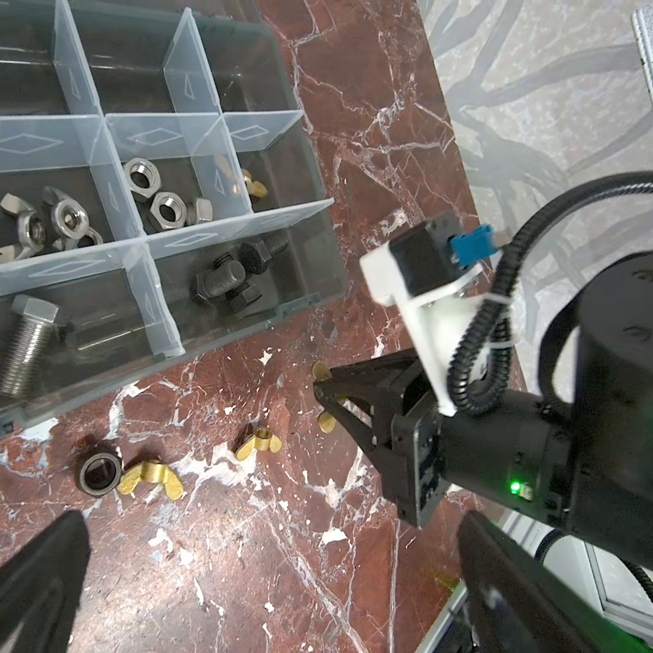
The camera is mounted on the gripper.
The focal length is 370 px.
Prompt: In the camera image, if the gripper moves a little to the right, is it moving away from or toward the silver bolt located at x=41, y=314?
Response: Away from.

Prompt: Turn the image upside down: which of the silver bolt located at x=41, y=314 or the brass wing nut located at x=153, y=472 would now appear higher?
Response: The brass wing nut.

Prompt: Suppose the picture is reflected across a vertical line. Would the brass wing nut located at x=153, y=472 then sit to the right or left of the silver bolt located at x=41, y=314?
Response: Left.

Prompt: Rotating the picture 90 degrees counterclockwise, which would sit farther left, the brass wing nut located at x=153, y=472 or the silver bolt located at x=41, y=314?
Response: The silver bolt.

